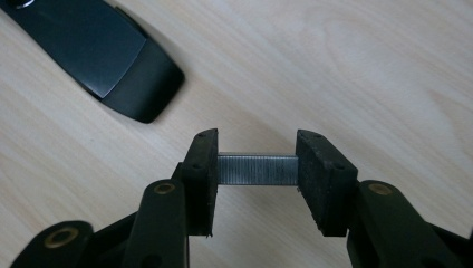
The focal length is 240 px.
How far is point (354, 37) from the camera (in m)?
0.14
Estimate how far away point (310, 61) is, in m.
0.14
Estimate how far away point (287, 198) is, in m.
0.14
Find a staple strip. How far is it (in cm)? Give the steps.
Pixel: (257, 170)
Endpoints: (257, 155), (257, 184)
Apparent size = 184 − 155 = 29 px
Real size ≈ 1.2 cm
Depth = focal length × real size ÷ apparent size = 240 × 1.2 ÷ 29 = 9.9 cm
